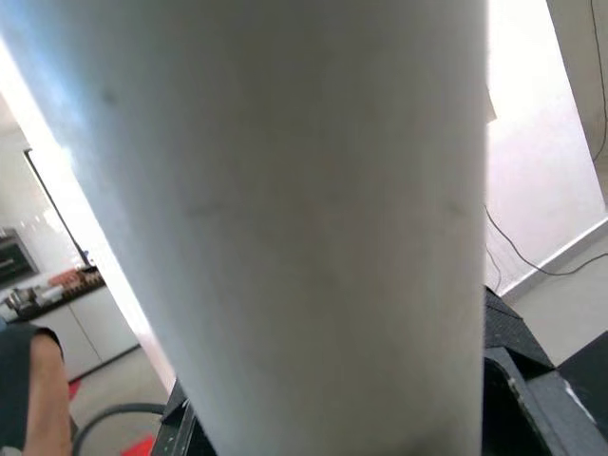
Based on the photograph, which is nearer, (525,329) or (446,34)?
(446,34)

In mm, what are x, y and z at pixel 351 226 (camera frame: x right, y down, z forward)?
(6, 0, 46)

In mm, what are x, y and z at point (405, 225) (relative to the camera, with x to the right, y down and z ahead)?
(13, 0, 49)

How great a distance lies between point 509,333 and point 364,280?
3.9 cm

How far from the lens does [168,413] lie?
0.227 ft

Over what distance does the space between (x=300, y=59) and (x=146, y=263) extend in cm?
3.5

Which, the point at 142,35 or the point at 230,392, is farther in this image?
the point at 230,392

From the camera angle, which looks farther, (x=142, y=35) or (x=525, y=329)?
(x=525, y=329)

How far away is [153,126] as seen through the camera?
1.64 inches

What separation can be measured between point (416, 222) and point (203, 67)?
0.101 ft

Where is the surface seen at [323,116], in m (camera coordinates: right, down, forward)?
(0.002, -0.012, 0.042)

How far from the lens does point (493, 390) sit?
65 mm

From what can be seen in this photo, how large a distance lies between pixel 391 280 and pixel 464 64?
2.8 cm

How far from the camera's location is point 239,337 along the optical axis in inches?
2.10

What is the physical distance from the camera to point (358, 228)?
4.6cm

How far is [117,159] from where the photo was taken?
0.150ft

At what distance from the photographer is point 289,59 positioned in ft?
0.13

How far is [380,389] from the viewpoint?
57 mm

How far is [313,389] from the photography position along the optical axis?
0.184ft

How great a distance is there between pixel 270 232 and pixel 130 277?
0.03 metres
